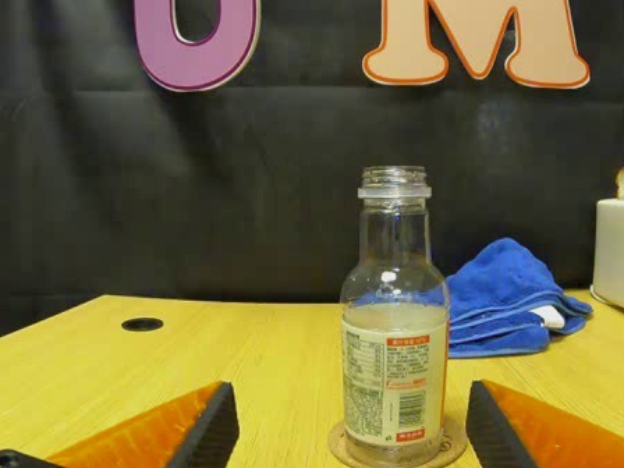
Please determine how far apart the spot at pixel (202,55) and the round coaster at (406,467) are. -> 60.0 cm.
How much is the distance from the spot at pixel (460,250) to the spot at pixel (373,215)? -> 40.4 cm.
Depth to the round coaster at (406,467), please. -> 22.8 cm.
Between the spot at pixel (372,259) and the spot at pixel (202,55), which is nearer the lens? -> The spot at pixel (372,259).
